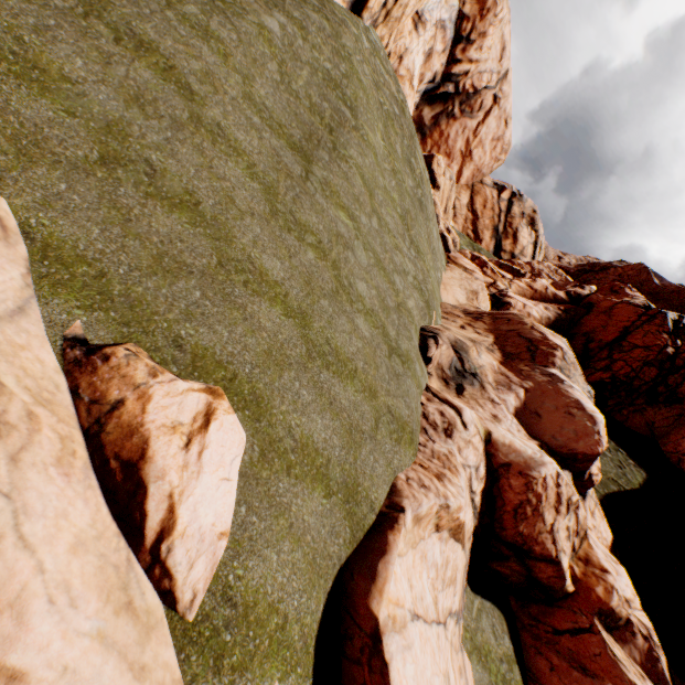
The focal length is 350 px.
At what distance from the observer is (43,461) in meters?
4.43

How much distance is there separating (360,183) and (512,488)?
13.9 meters

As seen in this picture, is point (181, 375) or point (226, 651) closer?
point (226, 651)

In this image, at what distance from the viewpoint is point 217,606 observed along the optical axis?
5329 mm

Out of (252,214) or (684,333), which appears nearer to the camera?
(252,214)

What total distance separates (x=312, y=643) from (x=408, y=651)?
198cm

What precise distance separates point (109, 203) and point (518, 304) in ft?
110

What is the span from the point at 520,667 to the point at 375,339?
43.4 ft

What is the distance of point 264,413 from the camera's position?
7410 mm

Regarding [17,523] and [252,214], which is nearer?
[17,523]

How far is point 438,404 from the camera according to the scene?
14041mm

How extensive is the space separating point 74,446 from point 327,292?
7.49 m

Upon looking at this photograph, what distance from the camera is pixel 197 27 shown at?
11.1m

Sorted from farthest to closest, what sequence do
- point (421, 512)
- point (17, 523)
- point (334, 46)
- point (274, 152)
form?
1. point (334, 46)
2. point (274, 152)
3. point (421, 512)
4. point (17, 523)

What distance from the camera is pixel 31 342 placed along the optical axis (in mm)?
5081

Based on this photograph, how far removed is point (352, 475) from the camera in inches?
344

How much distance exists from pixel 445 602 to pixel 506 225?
58.4 m

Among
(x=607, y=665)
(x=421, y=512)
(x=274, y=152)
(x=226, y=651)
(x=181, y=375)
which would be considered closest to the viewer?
(x=226, y=651)

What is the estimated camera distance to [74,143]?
695cm

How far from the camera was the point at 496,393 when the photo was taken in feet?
56.3

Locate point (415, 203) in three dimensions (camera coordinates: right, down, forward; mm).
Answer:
(4615, -8837, 22477)

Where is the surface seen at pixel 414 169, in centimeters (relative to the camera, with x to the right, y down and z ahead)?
(484, -1172, 2393)

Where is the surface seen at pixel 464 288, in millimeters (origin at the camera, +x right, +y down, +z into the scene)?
(9750, -4314, 28263)
